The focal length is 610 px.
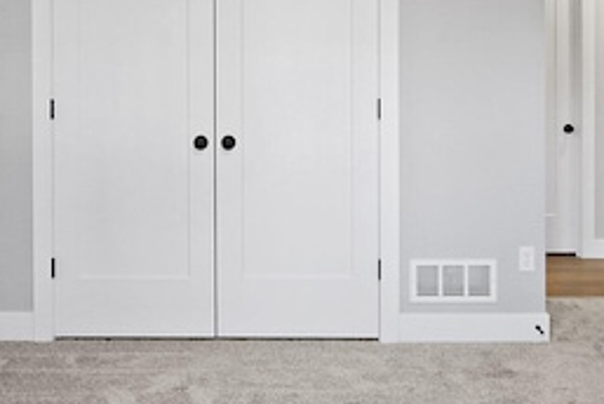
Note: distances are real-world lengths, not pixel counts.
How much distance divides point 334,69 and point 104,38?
42.9 inches

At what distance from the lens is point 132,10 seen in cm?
279

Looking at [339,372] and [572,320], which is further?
[572,320]

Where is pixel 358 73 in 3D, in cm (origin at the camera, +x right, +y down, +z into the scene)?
(26, -61, 277)

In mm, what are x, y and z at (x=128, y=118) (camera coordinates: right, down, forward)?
(-810, -410, 2877)

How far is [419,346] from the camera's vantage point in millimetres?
2897

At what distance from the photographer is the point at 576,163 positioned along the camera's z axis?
448cm

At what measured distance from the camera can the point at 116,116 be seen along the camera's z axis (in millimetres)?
2878

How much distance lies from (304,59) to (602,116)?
2.73m

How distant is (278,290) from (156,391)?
0.72 metres

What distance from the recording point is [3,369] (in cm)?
274

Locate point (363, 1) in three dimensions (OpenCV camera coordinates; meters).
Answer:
(0.29, -0.94, 2.72)

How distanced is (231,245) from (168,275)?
0.33 meters

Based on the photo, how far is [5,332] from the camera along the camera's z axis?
3.06 m

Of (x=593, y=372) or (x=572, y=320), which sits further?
(x=572, y=320)

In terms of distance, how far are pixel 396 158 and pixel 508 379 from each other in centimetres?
101

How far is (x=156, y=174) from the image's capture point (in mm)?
2917

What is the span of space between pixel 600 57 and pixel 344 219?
2.71 meters

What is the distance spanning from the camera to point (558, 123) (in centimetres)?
452

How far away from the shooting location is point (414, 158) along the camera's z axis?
2837mm
